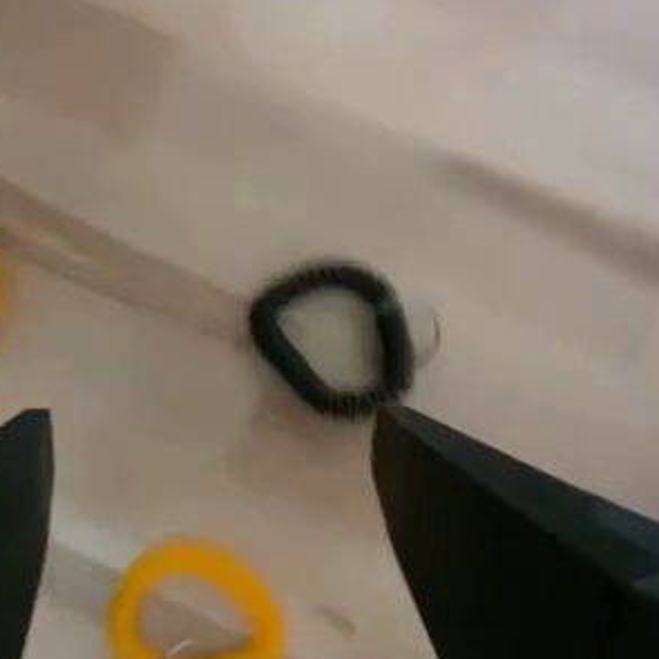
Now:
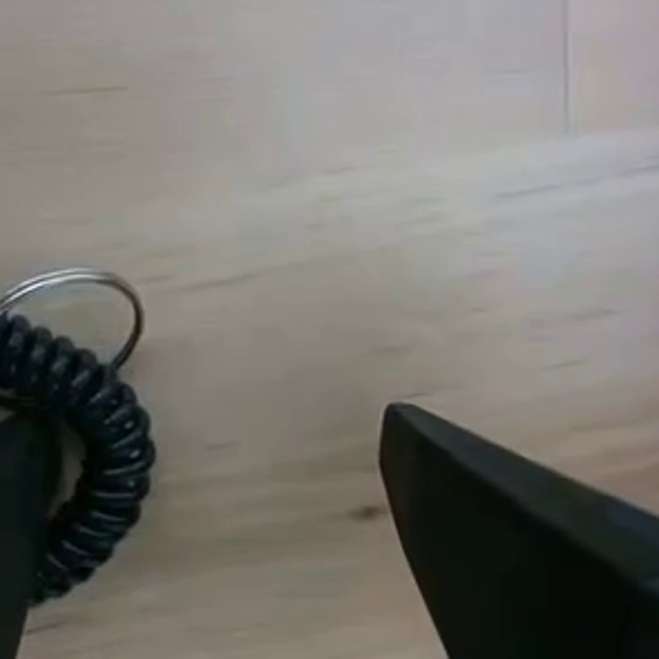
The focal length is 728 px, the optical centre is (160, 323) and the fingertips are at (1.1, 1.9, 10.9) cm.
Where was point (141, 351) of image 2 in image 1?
[438, 355]
